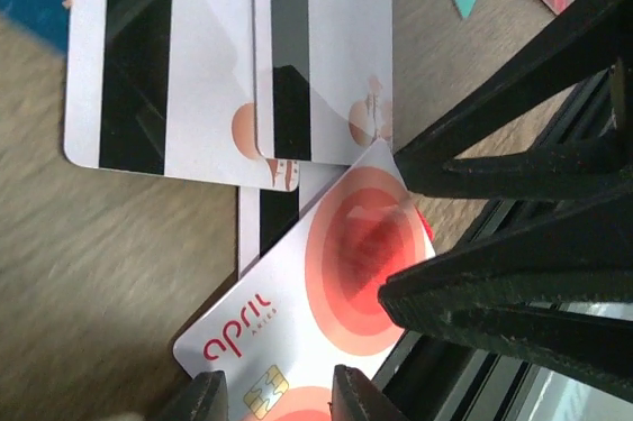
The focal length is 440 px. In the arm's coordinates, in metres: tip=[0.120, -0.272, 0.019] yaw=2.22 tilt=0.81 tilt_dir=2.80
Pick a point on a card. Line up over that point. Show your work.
Card: pixel (304, 314)
Going straight down, the gripper lands at: (250, 382)
Offset right in the image ≈ 0.017 m
Offset up in the image ≈ 0.014 m
Image right, in the arm's axes = (cos(yaw), sin(yaw)) = (cos(2.22), sin(2.22)) = (-0.605, 0.797)
Image up, in the arm's axes = (-sin(yaw), cos(yaw)) = (-0.797, -0.605)
Move = offset right × image right + offset up × image up = 0.017 × (-0.605, 0.797) + 0.014 × (-0.797, -0.605) = (-0.021, 0.005) m
Goal = tip + move = (0.120, -0.272) + (-0.021, 0.005) = (0.099, -0.267) m
Length of the move = √((-0.021)² + 0.005²) = 0.022 m
Lined up to begin with (within 0.02 m)? 0.022 ≥ 0.02, so no
